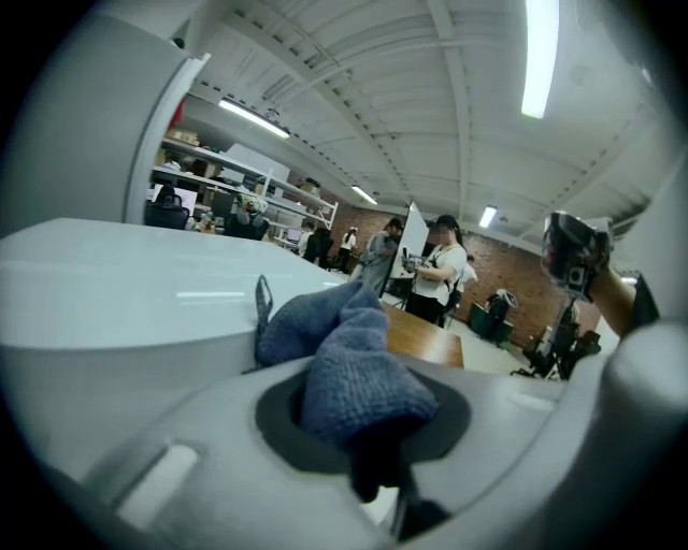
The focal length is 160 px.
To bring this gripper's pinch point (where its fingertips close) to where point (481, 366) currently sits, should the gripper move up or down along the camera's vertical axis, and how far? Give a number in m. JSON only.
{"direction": "down", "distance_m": 1.293}

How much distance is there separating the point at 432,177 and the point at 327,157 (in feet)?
7.986

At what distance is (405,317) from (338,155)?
145.09 inches

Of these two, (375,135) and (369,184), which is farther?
(369,184)

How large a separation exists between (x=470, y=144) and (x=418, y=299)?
2.218 m

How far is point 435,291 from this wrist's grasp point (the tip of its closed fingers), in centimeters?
135.5

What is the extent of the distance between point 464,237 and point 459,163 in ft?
7.845

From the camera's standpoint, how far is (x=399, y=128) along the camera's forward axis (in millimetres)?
1798

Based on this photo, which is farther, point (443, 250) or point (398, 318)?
point (443, 250)

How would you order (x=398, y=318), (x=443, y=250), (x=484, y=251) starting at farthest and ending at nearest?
(x=484, y=251)
(x=443, y=250)
(x=398, y=318)

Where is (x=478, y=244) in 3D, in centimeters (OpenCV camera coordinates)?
(340.0, -78.5, 360.8)

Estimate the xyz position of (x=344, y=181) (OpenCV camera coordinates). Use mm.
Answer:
(-179, -2657, 4240)

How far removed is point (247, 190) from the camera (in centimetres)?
236.3

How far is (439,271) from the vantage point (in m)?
1.189

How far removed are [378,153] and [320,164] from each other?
1625 millimetres

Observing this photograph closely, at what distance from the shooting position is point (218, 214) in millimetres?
1787

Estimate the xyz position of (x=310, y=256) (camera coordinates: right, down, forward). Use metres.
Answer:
(-0.672, -0.293, 2.618)

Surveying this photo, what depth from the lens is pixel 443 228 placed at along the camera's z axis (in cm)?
129.3

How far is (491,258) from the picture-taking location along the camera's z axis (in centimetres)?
339.0

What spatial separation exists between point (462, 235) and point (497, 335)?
268.5 cm

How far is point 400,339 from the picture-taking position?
69.7 centimetres

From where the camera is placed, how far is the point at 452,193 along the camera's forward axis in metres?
3.118

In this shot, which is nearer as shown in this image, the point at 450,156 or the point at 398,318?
the point at 398,318

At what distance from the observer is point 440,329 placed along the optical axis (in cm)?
95.2

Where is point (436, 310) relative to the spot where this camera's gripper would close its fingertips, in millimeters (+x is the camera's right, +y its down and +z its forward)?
(753, 276, 1204)

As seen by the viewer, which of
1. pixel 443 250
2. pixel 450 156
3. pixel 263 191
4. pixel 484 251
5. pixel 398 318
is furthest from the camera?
pixel 484 251

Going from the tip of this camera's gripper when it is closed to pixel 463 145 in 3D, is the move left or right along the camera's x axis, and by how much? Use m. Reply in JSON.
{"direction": "right", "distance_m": 1.395}
